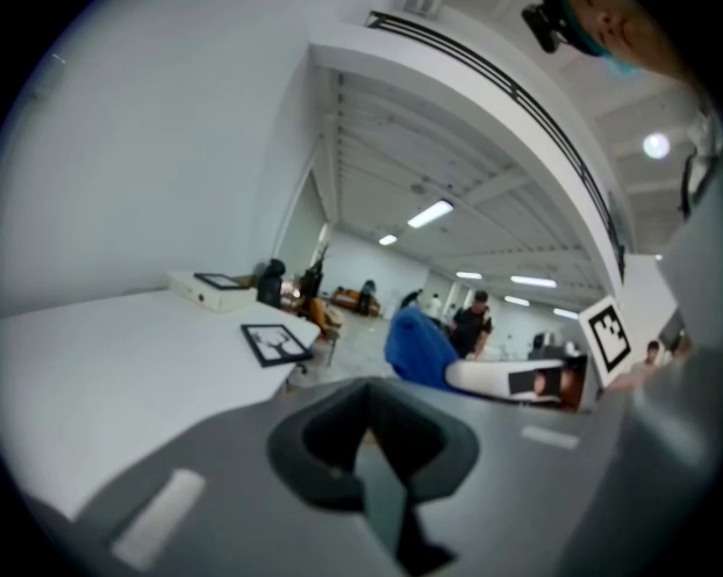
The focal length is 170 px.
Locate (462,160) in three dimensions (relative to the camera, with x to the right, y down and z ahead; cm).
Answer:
(106.2, -136.9, 147.0)

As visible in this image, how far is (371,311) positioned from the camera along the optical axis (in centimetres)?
522.2

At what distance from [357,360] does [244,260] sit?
2030 mm

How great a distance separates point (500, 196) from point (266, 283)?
9.190 feet

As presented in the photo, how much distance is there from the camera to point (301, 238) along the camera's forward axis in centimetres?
318.4

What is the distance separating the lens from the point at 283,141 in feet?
3.373

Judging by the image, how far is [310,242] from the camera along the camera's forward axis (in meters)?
3.970

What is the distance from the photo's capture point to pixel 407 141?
1.538 m

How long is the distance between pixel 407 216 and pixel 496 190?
211.3cm

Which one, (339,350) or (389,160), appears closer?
(389,160)

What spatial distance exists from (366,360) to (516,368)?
8.948 feet

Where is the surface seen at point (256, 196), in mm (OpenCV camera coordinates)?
(-745, -653, 1057)

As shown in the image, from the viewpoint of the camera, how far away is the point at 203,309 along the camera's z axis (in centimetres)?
47.3

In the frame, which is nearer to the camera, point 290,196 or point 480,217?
point 290,196

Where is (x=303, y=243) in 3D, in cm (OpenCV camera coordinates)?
(-118.3, -93.5, 345.7)

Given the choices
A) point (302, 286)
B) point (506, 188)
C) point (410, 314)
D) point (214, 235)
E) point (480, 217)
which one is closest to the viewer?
point (410, 314)

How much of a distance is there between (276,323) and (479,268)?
5.522m

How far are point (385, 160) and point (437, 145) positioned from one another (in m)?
0.799

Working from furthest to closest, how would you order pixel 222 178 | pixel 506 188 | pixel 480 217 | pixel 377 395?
pixel 480 217 → pixel 506 188 → pixel 222 178 → pixel 377 395

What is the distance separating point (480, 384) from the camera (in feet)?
0.369

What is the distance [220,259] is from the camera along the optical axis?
905 mm

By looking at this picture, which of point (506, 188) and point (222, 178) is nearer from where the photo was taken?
point (222, 178)

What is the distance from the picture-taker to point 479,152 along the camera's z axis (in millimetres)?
1243
